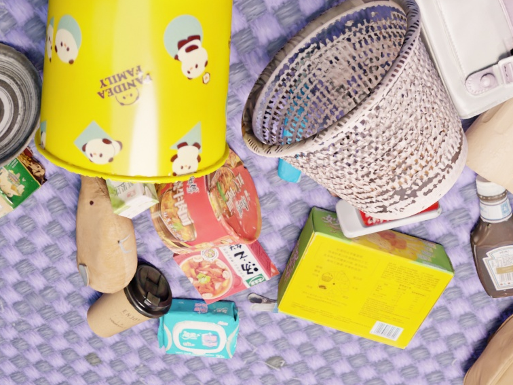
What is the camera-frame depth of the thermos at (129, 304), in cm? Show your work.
Edges: (96, 334), (163, 274)
Physical span across the view: about 14.1 cm
Span in pixels = sqrt((163 - 96)^2 + (334 - 274)^2) = 90 px
Focal length: about 620 px
Distance = focal length * physical span / span in pixels = 620 * 14.1 / 90 = 97.1 cm
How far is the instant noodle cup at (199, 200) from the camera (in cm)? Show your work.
Edges: (158, 235), (256, 188)
Physical span across the view: about 14.7 cm
Span in pixels = sqrt((256 - 158)^2 + (235 - 188)^2) = 109 px
Distance = focal length * physical span / span in pixels = 620 * 14.7 / 109 = 83.6 cm
